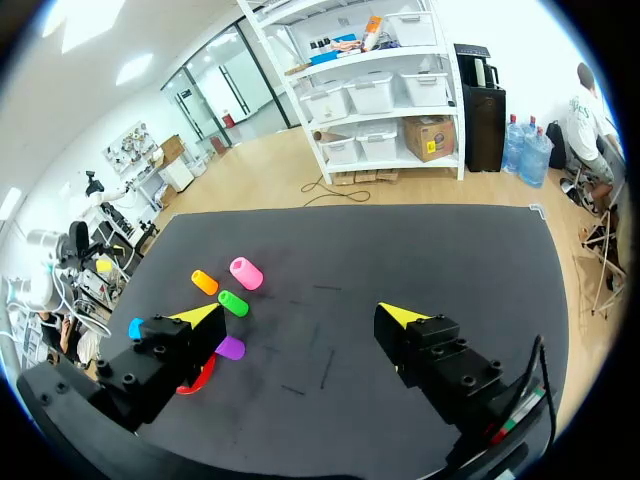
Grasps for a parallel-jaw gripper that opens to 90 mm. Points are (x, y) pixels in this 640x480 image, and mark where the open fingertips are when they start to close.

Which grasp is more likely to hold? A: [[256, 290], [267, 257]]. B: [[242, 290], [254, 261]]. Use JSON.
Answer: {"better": "B", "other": "misses"}

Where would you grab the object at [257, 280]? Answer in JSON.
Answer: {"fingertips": [[237, 287], [258, 263]]}

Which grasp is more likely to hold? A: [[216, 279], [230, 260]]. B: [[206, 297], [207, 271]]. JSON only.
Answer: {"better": "B", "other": "misses"}

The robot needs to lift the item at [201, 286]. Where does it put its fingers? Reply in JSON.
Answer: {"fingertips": [[200, 293], [213, 274]]}

